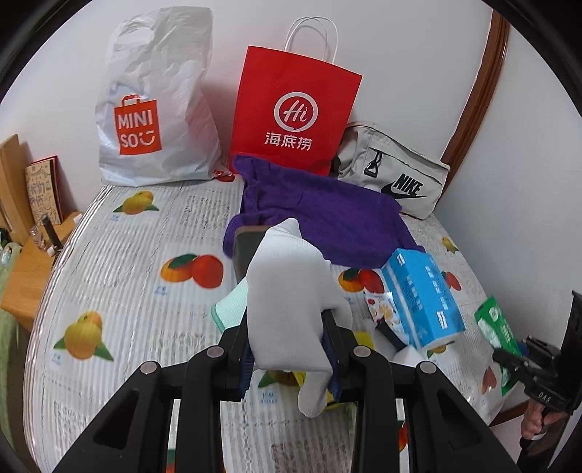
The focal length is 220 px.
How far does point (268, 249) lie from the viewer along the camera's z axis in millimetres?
109

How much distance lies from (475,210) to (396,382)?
80.0cm

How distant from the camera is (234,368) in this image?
72 millimetres

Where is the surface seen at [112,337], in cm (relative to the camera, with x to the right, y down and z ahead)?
(-19.4, 9.3, 17.9)

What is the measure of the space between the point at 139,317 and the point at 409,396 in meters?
0.26

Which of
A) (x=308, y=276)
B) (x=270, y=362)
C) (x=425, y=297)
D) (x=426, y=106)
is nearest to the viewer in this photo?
(x=270, y=362)

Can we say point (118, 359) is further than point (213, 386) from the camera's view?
Yes

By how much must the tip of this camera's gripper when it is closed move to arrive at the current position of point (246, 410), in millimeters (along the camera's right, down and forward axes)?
(-40, 119, 45)

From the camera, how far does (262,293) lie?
96 mm

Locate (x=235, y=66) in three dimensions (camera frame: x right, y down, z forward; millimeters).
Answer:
(-113, -409, 352)

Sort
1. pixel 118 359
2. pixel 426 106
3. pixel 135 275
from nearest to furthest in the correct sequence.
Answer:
1. pixel 118 359
2. pixel 135 275
3. pixel 426 106

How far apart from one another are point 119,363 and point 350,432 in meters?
0.26

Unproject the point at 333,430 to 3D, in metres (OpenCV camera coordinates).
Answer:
(0.049, 0.186, 0.176)

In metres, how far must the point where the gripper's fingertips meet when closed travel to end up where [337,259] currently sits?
0.22

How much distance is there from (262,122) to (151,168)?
0.733 feet

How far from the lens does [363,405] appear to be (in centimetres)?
5.3

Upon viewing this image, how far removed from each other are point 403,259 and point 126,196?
48.3 centimetres

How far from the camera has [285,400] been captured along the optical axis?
0.630ft

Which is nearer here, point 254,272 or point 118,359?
point 254,272

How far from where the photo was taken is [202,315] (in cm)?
23.5

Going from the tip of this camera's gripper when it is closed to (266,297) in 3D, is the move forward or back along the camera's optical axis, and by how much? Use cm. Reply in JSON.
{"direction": "back", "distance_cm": 3.5}

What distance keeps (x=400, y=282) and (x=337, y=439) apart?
237 millimetres

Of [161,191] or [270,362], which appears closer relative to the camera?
[270,362]

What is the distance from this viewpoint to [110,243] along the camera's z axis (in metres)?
0.26

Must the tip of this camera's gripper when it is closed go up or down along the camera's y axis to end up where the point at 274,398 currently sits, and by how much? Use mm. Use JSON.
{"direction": "down", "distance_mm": 112}

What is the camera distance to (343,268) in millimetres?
341

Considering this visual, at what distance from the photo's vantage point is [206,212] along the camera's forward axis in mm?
349
